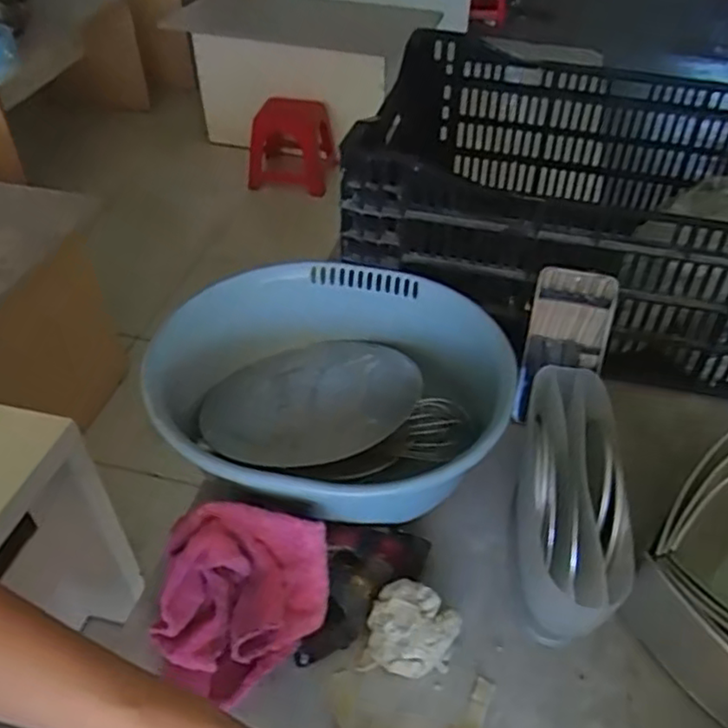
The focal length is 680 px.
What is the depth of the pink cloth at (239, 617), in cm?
50.1
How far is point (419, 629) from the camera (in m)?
0.50
